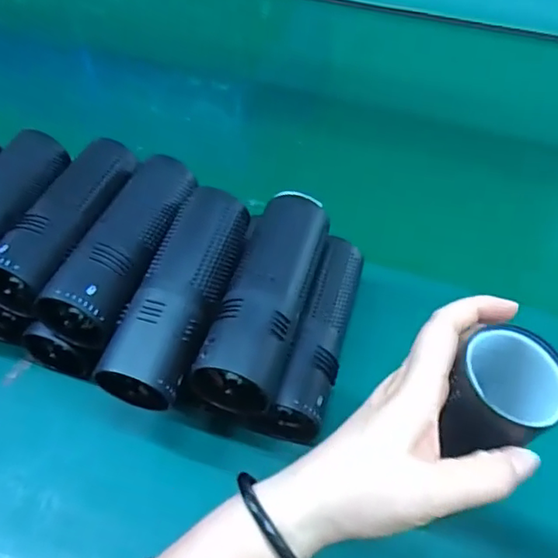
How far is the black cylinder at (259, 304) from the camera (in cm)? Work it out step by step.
Edge pixels: (315, 200), (222, 409)
Actual size ≈ 16.5 cm
Apparent size = sqrt((315 - 222)^2 + (409 - 200)^2) = 229 px
Focal length ≈ 580 px
Distance from the camera = focal length * actual size / apparent size = 580 * 16.5 / 229 = 41.8 cm
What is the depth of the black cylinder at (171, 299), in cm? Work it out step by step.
Edge pixels: (230, 194), (125, 402)
Actual size ≈ 16.6 cm
Apparent size = sqrt((230 - 125)^2 + (402 - 194)^2) = 233 px
Distance from the camera = focal length * actual size / apparent size = 580 * 16.6 / 233 = 41.3 cm
